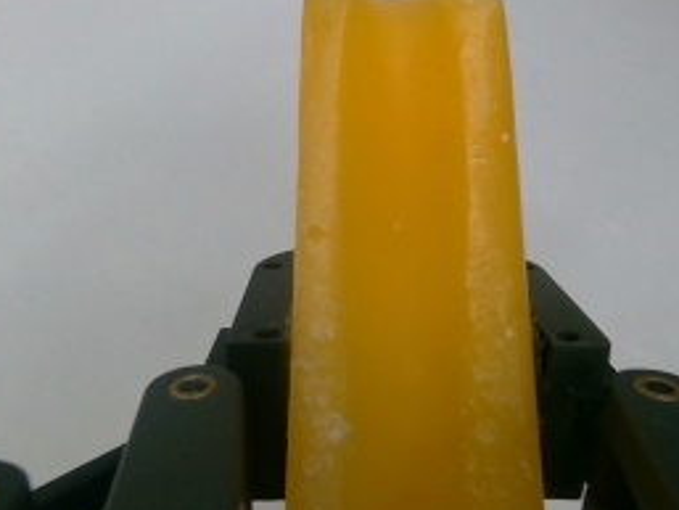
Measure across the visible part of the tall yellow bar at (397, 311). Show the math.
True span ≈ 3.2 cm
Endpoints: (294, 311), (527, 311)
Apparent span = 527 - 294 = 233 px
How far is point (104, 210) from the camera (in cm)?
21.5
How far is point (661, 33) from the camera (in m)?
0.270
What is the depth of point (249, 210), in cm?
22.0
